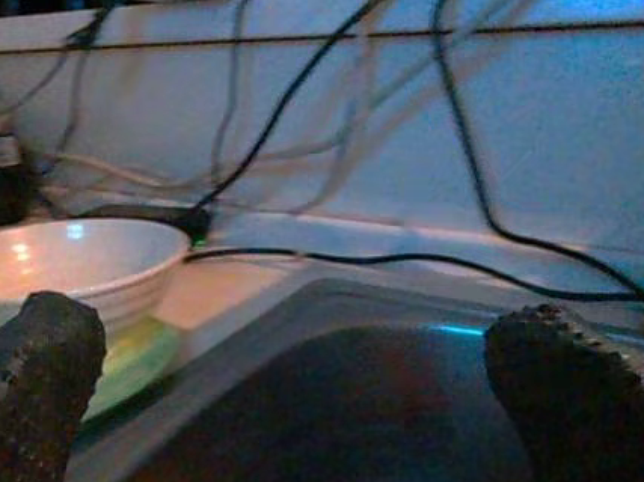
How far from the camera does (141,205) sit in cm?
63.4

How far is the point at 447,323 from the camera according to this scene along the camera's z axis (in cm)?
44.8

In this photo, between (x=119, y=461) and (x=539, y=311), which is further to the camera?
(x=119, y=461)

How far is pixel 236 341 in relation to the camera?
0.410 metres

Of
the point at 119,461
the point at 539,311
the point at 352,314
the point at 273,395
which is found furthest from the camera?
the point at 352,314

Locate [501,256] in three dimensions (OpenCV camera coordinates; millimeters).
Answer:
(141, 14, 499)

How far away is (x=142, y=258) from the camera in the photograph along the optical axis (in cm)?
40.2

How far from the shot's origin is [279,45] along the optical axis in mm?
527

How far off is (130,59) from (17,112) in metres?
0.211

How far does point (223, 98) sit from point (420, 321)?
27.7 centimetres

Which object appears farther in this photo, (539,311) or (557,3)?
(557,3)

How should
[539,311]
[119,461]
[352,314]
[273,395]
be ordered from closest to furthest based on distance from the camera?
[539,311], [119,461], [273,395], [352,314]

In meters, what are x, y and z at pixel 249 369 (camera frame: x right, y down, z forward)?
(-0.047, 0.082, 0.376)

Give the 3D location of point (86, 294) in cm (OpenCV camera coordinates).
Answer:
(-11.8, 2.7, 29.0)

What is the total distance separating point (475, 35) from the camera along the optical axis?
1.491 feet

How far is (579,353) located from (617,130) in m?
0.404

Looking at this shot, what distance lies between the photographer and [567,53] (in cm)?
43.9

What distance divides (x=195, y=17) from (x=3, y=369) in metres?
0.546

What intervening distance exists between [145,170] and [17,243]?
25.9 centimetres

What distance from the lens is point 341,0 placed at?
49.1 cm

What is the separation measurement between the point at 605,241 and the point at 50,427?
46.3cm

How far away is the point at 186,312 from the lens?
44.9 cm

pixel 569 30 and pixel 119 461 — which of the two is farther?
pixel 569 30
